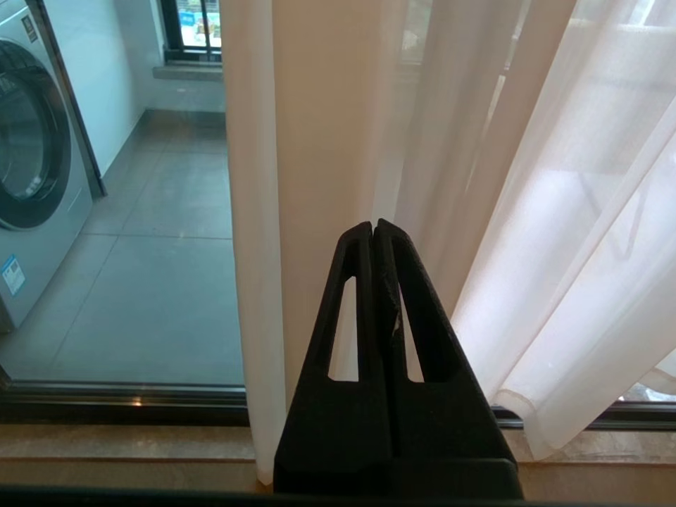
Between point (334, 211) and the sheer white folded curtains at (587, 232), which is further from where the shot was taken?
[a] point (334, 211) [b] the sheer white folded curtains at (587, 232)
b
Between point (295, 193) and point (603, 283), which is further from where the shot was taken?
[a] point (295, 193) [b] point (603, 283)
b
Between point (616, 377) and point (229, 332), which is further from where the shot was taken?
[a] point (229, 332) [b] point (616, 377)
a
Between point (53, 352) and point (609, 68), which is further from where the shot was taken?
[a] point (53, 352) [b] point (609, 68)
a
